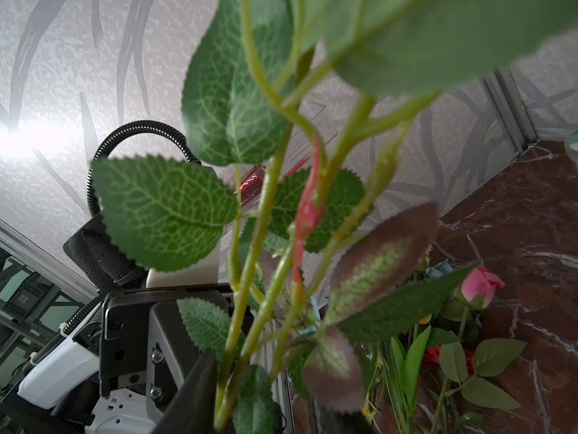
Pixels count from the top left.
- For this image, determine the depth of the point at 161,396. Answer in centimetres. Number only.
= 13.4
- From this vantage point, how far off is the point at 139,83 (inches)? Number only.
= 18.4
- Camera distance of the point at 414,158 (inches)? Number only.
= 24.2
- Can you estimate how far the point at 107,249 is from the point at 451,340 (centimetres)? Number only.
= 42.4
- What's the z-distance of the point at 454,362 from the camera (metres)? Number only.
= 0.346
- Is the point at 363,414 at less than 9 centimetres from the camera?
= yep
